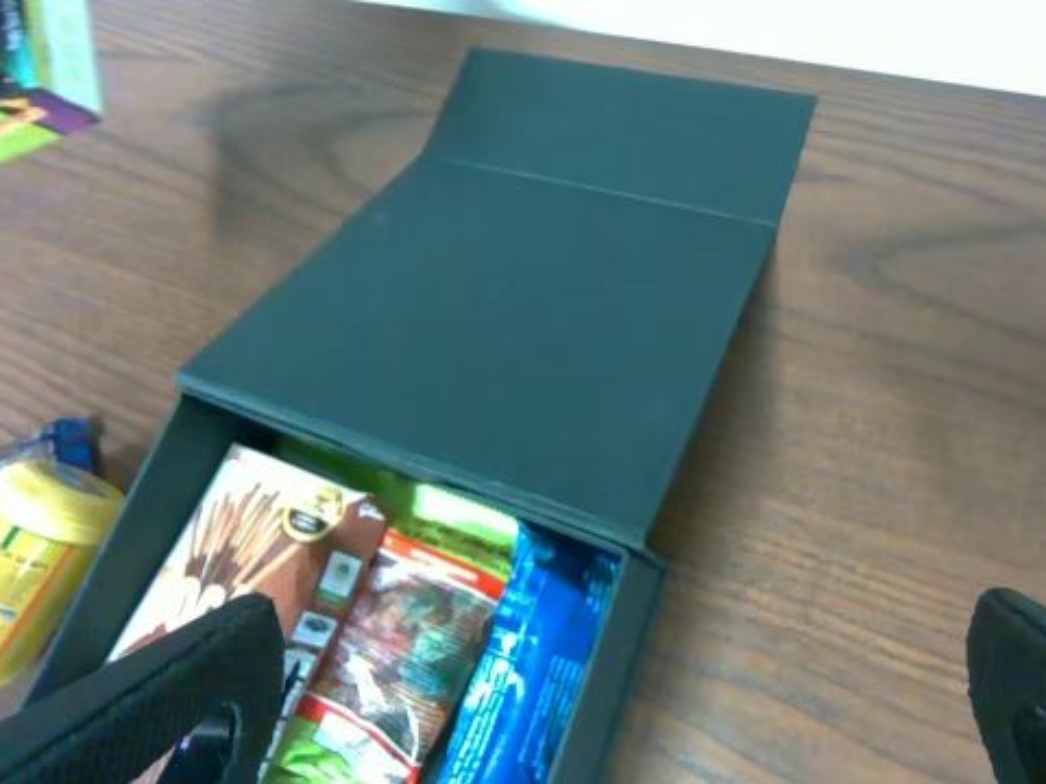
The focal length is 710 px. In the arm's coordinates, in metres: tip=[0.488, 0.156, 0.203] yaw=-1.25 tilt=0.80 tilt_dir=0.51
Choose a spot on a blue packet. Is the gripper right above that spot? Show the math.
Blue packet: pixel (521, 693)
Where the gripper would land: (716, 647)
Gap right in the picture ≈ -0.069 m
Gap up in the picture ≈ -0.016 m
Picture right, in the arm's axes = (cos(yaw), sin(yaw)) = (cos(-1.25), sin(-1.25)) = (0.315, -0.949)
Picture up, in the arm's axes = (-sin(yaw), cos(yaw)) = (0.949, 0.315)
Move = gap right × picture right + gap up × picture up = -0.069 × (0.315, -0.949) + (-0.016) × (0.949, 0.315) = (-0.037, 0.060) m
Goal = tip + move = (0.488, 0.156) + (-0.037, 0.060) = (0.451, 0.216) m
Distance to move = √((-0.037)² + 0.060²) = 0.070 m
Lined up (within 0.02 m)? 0.070 ≥ 0.02, so no
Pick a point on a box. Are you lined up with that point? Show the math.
Box: pixel (487, 345)
Where the gripper would land: (716, 647)
Gap right in the picture ≈ -0.084 m
Gap up in the picture ≈ 0.116 m
Picture right, in the arm's axes = (cos(yaw), sin(yaw)) = (cos(-1.25), sin(-1.25)) = (0.315, -0.949)
Picture up, in the arm's axes = (-sin(yaw), cos(yaw)) = (0.949, 0.315)
Move = gap right × picture right + gap up × picture up = -0.084 × (0.315, -0.949) + 0.116 × (0.949, 0.315) = (0.084, 0.116) m
Goal = tip + move = (0.488, 0.156) + (0.084, 0.116) = (0.572, 0.272) m
Distance to move = √(0.084² + 0.116²) = 0.143 m
Lined up (within 0.02 m)? 0.143 ≥ 0.02, so no
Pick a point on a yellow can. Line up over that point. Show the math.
Yellow can: pixel (18, 554)
Where the gripper would land: (716, 647)
Gap right in the picture ≈ -0.298 m
Gap up in the picture ≈ 0.037 m
Picture right, in the arm's axes = (cos(yaw), sin(yaw)) = (cos(-1.25), sin(-1.25)) = (0.315, -0.949)
Picture up, in the arm's axes = (-sin(yaw), cos(yaw)) = (0.949, 0.315)
Move = gap right × picture right + gap up × picture up = -0.298 × (0.315, -0.949) + 0.037 × (0.949, 0.315) = (-0.059, 0.294) m
Goal = tip + move = (0.488, 0.156) + (-0.059, 0.294) = (0.429, 0.450) m
Distance to move = √((-0.059)² + 0.294²) = 0.300 m
Lined up to begin with (within 0.02 m)? 0.300 ≥ 0.02, so no
